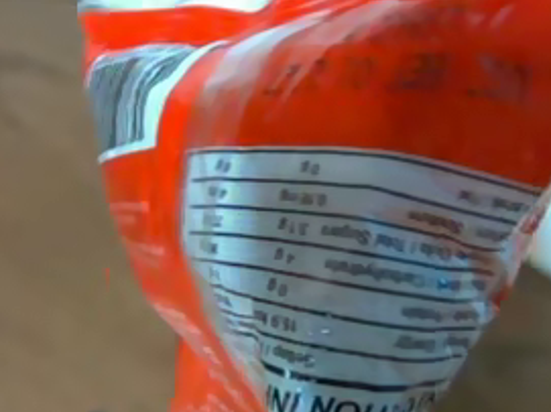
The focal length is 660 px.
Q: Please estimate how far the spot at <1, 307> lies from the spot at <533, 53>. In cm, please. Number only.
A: 42.2
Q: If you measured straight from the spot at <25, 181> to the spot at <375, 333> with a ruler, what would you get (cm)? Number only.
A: 44.3
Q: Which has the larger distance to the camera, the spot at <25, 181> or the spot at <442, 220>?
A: spot at <25, 181>
